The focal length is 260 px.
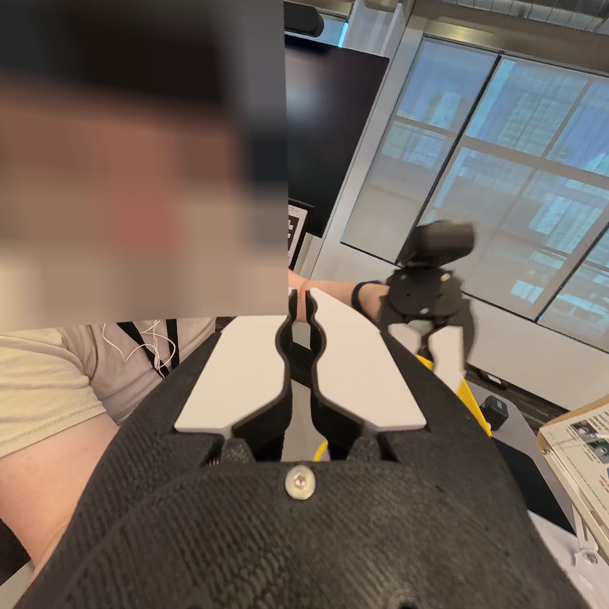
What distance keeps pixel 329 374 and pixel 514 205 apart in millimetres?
3378

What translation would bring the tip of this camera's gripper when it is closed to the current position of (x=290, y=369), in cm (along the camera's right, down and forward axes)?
(-3.1, 15.7, 44.7)

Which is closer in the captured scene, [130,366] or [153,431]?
[153,431]

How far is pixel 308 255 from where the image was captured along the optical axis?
282.3 cm

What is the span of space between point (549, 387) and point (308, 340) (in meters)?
3.391

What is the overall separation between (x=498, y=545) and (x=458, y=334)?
0.235 meters

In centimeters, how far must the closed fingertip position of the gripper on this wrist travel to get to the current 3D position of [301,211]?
102.4

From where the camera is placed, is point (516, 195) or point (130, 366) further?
point (516, 195)

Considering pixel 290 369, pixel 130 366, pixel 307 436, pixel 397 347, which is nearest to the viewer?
pixel 397 347

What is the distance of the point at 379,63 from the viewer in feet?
4.373

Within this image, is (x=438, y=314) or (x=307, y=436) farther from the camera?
(x=307, y=436)

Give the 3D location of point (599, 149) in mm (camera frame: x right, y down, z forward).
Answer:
(2604, -1363, 2251)

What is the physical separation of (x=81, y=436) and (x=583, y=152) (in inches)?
146.15

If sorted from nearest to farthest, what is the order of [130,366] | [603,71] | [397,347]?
1. [397,347]
2. [130,366]
3. [603,71]

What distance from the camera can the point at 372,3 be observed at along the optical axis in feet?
7.195

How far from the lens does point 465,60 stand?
2368mm

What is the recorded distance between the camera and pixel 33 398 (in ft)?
0.784

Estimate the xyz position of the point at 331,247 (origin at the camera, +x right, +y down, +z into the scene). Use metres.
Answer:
(0.333, -0.699, 3.139)

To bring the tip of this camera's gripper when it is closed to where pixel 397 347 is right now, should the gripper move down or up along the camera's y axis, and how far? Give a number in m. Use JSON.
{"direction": "down", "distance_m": 0.022}

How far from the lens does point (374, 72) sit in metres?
1.350

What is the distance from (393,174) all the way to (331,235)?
92.2cm

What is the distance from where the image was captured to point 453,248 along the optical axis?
19.6 centimetres

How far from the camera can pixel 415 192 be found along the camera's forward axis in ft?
9.084

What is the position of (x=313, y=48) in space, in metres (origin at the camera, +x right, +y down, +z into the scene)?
(0.050, -1.410, 1.405)

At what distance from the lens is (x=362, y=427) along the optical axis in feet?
0.212

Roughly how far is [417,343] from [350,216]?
118.45 inches

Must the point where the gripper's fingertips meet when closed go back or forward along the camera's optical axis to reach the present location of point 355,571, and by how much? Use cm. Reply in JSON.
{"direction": "back", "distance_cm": 10.5}
